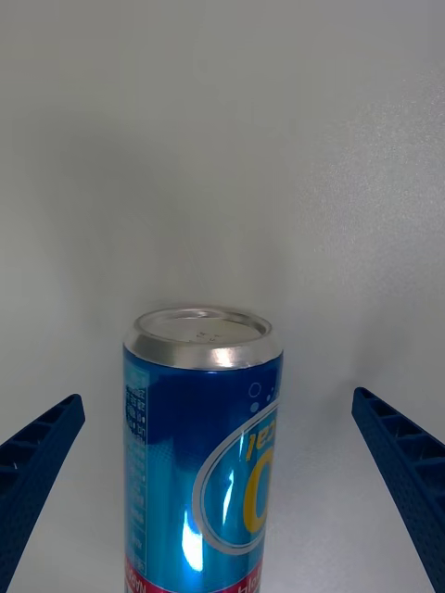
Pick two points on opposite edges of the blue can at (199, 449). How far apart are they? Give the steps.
Real size ~ 4.8 cm
Endpoints: (124, 449), (273, 449)
Size in pixels = 273 - 124 = 149 px
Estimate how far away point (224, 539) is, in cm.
11.2
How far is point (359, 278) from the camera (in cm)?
13.5
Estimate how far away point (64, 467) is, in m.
0.176
